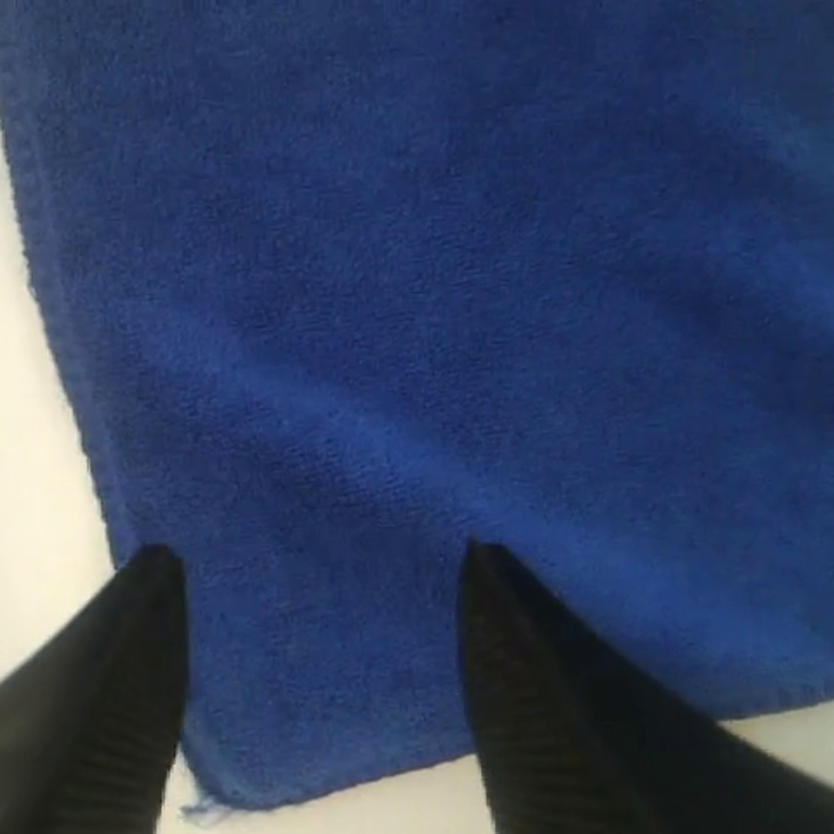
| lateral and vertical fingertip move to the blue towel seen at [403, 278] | right 2 centimeters, then up 3 centimeters |
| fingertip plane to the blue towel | 6 centimeters |
